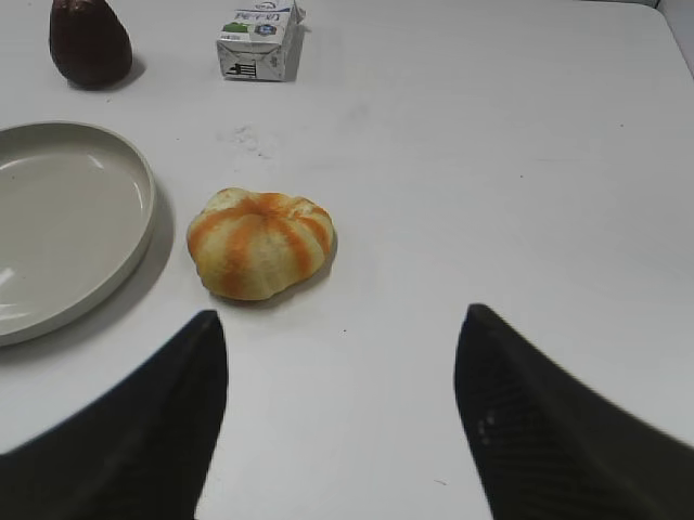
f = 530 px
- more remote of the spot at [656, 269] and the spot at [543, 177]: The spot at [543, 177]
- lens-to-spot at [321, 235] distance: 15.3 inches
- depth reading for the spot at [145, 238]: 15.9 inches
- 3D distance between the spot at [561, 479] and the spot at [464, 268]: 13.3 inches
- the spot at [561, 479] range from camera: 3.0 inches
